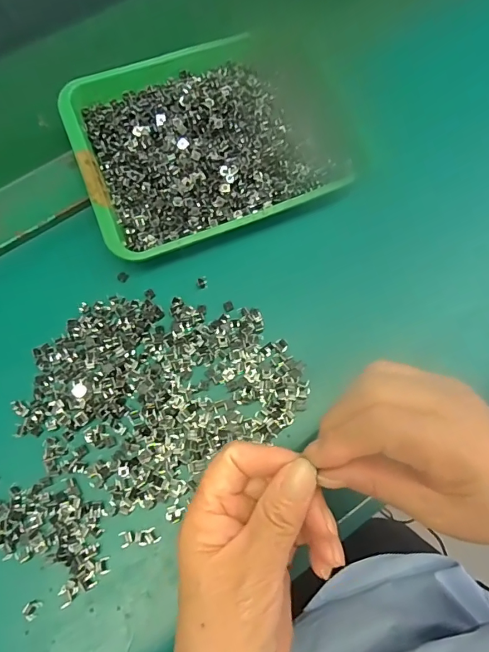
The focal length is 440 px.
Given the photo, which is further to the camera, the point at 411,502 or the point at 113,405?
the point at 113,405

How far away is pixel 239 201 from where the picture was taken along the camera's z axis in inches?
13.19

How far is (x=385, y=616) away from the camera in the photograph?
363mm

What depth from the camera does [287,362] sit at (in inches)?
11.80

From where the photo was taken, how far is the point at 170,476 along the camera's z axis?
0.275 meters

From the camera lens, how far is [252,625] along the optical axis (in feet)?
0.619

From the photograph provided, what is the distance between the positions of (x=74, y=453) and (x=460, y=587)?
1.127 ft

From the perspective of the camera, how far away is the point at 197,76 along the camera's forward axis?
1.215ft

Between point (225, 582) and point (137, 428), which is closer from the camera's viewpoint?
point (225, 582)

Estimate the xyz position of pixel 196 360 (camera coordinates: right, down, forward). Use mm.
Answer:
(-33, 24, 303)

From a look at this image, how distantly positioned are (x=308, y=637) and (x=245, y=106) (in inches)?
17.18

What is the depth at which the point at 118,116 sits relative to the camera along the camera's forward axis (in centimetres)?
35.3

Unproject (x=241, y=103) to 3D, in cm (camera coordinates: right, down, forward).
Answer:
(-0.2, -17.8, 35.4)

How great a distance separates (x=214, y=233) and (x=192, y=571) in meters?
0.217

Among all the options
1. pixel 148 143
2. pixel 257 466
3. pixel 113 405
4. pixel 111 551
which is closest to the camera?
pixel 257 466

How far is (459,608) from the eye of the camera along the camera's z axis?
355 mm

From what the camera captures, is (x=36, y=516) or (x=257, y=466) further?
(x=36, y=516)

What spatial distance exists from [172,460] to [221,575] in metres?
0.092

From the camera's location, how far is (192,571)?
20.2cm

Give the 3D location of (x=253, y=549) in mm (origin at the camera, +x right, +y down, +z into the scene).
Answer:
(4, 101, 199)

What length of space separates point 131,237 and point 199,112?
4.59 inches

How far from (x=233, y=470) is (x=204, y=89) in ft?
0.975

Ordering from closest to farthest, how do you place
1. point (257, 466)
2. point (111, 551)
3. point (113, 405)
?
point (257, 466), point (111, 551), point (113, 405)
